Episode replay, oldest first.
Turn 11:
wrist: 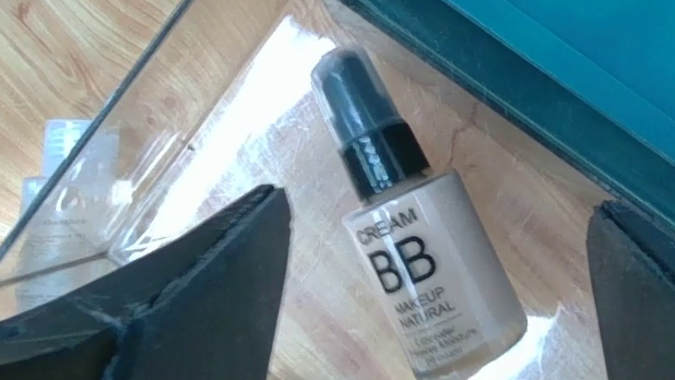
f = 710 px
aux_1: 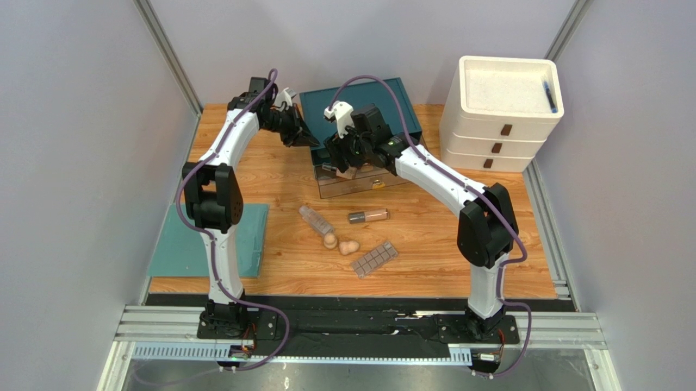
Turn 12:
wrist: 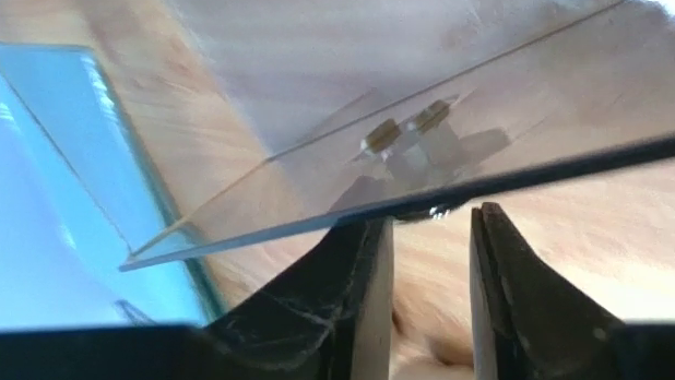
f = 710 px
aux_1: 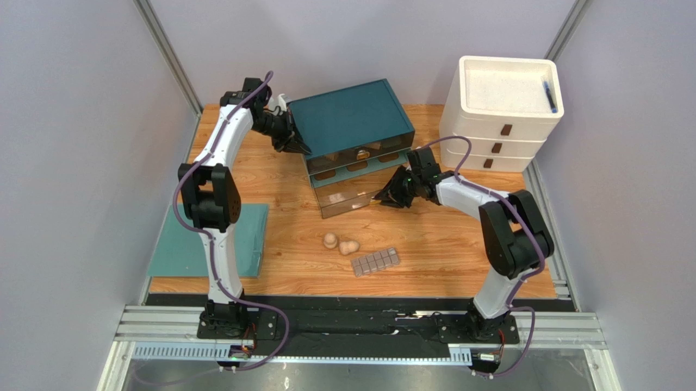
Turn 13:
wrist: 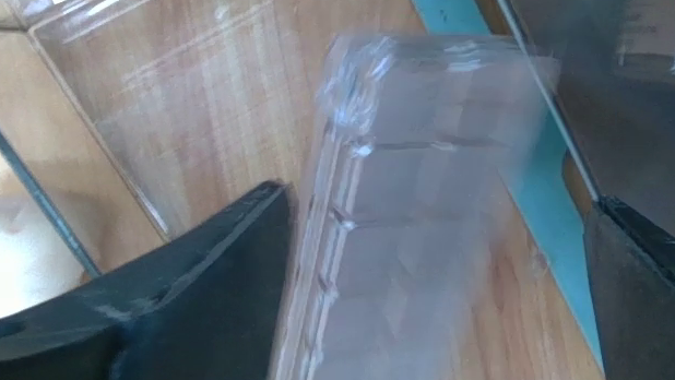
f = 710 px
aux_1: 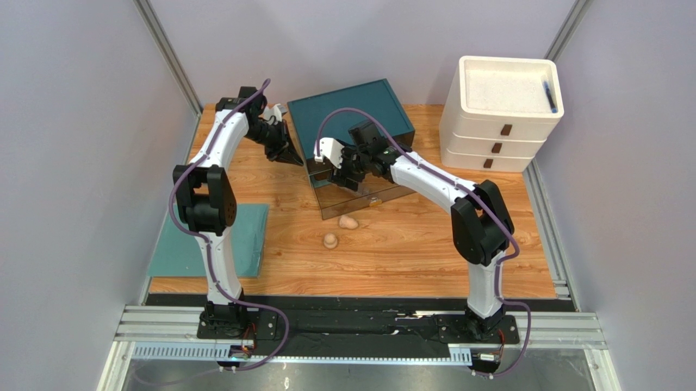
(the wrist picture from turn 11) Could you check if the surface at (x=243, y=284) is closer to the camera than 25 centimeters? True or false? True.
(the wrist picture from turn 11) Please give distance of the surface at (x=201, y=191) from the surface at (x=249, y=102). Around 4.5 centimeters.
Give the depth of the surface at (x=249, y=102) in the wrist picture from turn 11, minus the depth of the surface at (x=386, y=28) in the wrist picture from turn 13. 7.0 centimeters.
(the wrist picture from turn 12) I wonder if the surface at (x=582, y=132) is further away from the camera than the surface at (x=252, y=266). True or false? False.
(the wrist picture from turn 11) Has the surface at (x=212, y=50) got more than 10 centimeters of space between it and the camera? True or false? True.
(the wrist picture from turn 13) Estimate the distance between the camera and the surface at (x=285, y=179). Around 25.4 centimeters.
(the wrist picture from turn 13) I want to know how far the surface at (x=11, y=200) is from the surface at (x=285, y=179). Around 8.6 centimeters.
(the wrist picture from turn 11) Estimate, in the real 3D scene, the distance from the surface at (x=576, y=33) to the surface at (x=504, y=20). Around 1.7 centimeters.
